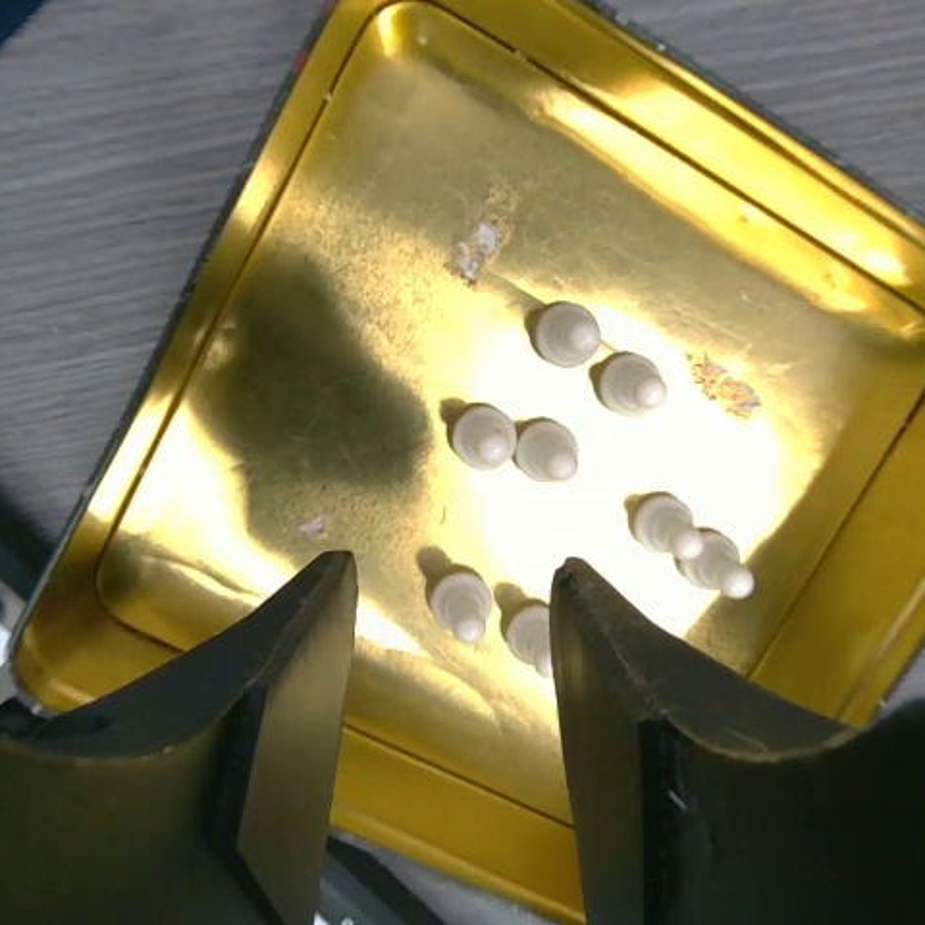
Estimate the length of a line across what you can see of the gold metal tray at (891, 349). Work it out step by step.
Physical size ≈ 16.9 cm
Edges: (386, 847), (752, 110)
Apparent size = sqrt((752 - 386)^2 + (847 - 110)^2) = 823 px
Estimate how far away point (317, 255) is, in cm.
19.9
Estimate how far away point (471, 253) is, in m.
0.203
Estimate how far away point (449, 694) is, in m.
0.225
